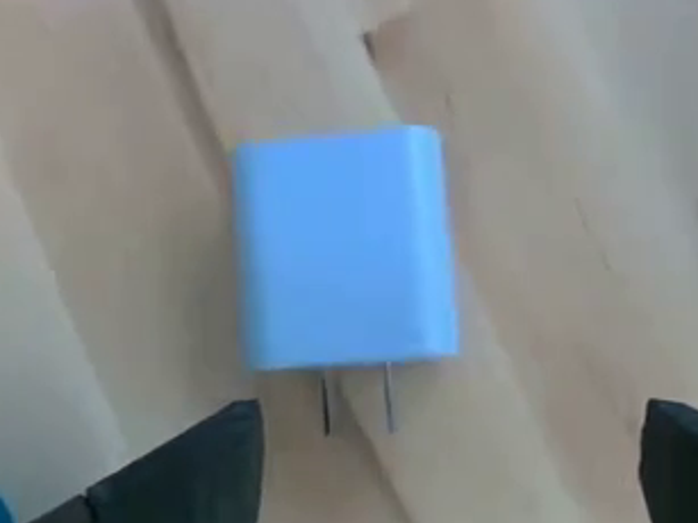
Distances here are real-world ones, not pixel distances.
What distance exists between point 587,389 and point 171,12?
0.130m

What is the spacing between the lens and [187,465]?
0.269ft

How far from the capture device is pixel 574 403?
15.6cm

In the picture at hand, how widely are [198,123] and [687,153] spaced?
110 millimetres

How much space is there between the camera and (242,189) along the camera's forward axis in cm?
14.5

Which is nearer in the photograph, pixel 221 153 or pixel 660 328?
pixel 660 328

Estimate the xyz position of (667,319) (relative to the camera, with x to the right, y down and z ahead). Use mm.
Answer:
(68, 12, 154)

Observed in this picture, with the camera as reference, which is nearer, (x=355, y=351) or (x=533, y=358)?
(x=355, y=351)

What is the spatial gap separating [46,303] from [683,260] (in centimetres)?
14.7

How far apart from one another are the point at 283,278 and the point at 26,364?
0.080 m

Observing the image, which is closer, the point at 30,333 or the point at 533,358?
the point at 533,358

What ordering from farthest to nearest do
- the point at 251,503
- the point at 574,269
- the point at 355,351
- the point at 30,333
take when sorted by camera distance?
1. the point at 30,333
2. the point at 574,269
3. the point at 355,351
4. the point at 251,503

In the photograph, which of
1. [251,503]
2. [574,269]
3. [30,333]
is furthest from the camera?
[30,333]

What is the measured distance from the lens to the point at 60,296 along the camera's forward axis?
7.14 inches

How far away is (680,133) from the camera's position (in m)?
0.156

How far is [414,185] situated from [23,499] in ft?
0.401

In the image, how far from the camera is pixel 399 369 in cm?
16.4

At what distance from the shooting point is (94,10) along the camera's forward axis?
0.609 feet

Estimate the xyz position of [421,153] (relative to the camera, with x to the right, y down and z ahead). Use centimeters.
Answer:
(1.4, -2.0, 14.0)

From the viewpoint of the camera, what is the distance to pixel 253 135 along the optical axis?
17.5 centimetres

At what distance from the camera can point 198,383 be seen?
0.173 meters

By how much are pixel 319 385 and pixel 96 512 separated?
9.9 cm

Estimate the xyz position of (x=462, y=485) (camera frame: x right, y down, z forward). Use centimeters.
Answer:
(2.5, 5.0, 15.9)
